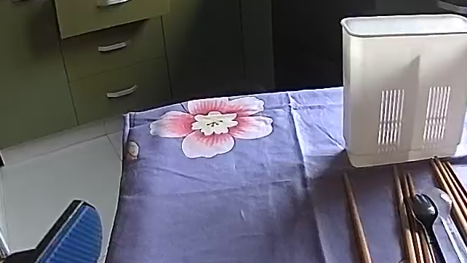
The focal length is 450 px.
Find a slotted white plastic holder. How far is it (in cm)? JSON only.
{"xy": [407, 73], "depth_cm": 45.4}
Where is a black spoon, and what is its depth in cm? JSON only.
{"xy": [424, 207], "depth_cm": 41.1}
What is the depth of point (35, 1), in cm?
158.5
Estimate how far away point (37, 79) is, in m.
1.703
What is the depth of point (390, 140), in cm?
48.9
